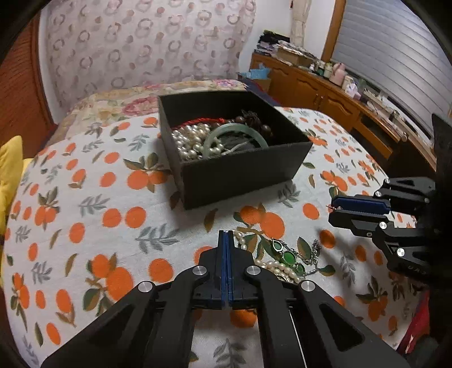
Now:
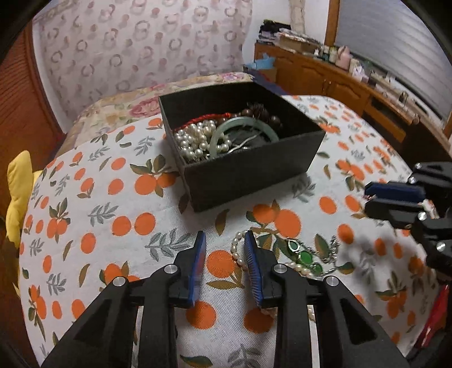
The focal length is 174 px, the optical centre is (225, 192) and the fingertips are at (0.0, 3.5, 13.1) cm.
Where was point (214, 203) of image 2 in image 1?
[204, 202]
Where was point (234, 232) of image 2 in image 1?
[221, 230]
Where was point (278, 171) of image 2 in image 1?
[266, 177]
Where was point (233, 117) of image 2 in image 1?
[227, 122]
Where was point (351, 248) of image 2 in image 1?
[332, 252]
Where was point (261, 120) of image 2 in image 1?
[253, 128]
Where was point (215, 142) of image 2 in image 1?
[208, 145]
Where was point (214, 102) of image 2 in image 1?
[209, 107]
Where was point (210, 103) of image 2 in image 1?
[206, 107]
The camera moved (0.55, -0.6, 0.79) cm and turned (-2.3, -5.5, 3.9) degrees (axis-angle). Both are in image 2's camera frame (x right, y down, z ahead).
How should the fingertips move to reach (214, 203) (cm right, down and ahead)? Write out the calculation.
Same point in image 1: (204, 202)
Lens distortion: small
Without the rotation = (204, 202) rotated by (2.3, 5.5, -3.9) degrees = (221, 196)
Disparity in x = 221 - 214 = 7 px, too small to triangulate
Depth: about 14.4 cm
Right of the camera = (x - centre x) * depth / focal length = (214 - 225) * 14.4 / 174 = -0.9 cm
Down from the camera = (y - centre y) * depth / focal length = (203 - 192) * 14.4 / 174 = 0.9 cm
Offset = (right, down, depth) - fingertips = (-0.9, 0.9, 14.4) - (0.0, 3.5, 13.1) = (-0.9, -2.6, 1.3) cm
Is that point where the fingertips would close? no
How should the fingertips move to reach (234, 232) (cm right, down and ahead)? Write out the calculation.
Same point in image 1: (221, 230)
Lens distortion: small
Without the rotation = (221, 230) rotated by (2.3, 5.5, -3.9) degrees = (240, 222)
Disparity in y = 222 - 232 = -10 px
Pixels from centre = 222 - 192 = 30 px
Depth = (focal length * move down - pixels from centre * move ahead) / disparity = (174 * (-0.6) - 30 * 0.79) / (-10) = (-104.4 - 23.7) / (-10) = -128.1 / (-10) = 12.8 cm
Right of the camera = (x - centre x) * depth / focal length = (234 - 225) * 12.8 / 174 = 0.7 cm
Down from the camera = (y - centre y) * depth / focal length = (232 - 192) * 12.8 / 174 = 2.9 cm
Offset = (right, down, depth) - fingertips = (0.7, 2.9, 12.8) - (0.0, 3.5, 13.1) = (0.7, -0.6, -0.3) cm
Is that point where the fingertips would close? yes
